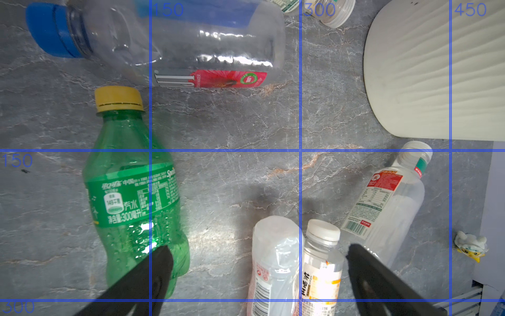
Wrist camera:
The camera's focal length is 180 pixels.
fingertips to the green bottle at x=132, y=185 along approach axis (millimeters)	43
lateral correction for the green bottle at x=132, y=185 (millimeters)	86 left
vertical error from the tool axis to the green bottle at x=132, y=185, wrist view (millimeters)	13 up
